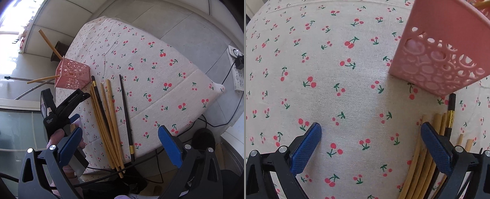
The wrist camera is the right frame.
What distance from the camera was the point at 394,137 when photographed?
0.375 feet

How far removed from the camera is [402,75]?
116mm

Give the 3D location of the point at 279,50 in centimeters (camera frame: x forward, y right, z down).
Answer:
(12.7, -12.5, -6.6)

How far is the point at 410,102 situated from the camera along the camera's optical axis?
121 millimetres

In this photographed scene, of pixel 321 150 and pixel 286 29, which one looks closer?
pixel 321 150

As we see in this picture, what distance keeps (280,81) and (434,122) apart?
184mm

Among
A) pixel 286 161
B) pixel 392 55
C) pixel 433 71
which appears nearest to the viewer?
pixel 286 161

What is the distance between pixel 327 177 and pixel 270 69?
15.1cm

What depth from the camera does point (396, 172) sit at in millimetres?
108

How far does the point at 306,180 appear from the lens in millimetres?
101

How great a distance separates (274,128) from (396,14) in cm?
22.1

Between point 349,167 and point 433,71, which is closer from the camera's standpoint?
point 433,71

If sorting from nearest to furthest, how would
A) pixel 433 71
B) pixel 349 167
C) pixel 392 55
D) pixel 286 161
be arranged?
pixel 286 161, pixel 433 71, pixel 349 167, pixel 392 55

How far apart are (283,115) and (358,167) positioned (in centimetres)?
9.9

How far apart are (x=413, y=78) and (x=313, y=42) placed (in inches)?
4.94

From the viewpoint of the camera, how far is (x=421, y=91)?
0.405 ft

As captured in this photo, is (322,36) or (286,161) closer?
(286,161)

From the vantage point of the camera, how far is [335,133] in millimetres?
113

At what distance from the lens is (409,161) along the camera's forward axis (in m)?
0.110

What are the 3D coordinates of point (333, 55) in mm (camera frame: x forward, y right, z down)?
(127, -39, -49)

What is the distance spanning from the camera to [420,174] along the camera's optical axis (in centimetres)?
10.5

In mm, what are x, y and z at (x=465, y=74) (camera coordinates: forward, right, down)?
(66, 70, -16)

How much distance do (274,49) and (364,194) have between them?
21.8 cm
